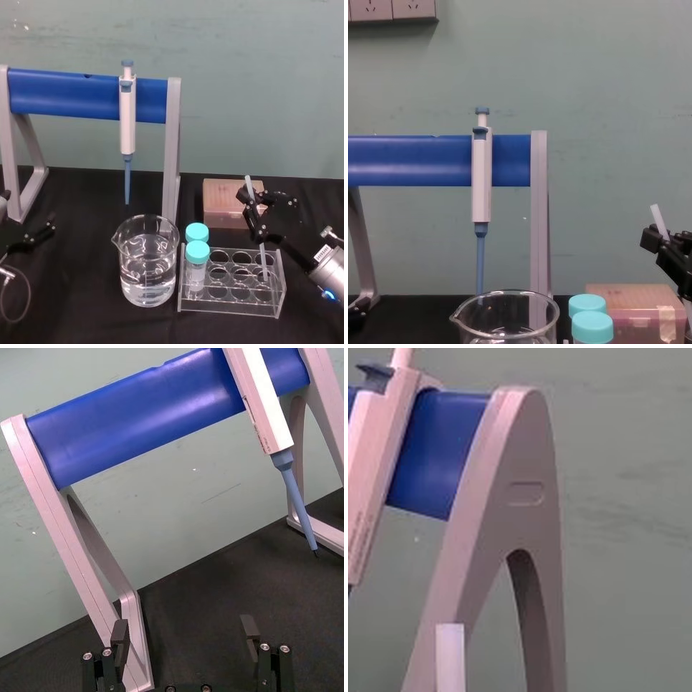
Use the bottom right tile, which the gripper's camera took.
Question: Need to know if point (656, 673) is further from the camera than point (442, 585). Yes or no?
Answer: Yes

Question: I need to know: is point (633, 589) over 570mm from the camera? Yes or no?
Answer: Yes

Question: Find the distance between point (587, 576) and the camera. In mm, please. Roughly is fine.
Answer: 774mm

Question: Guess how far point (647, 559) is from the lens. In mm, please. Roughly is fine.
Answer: 732mm

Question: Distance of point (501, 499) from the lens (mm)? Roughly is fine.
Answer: 332mm

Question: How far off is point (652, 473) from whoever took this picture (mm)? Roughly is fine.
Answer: 724mm

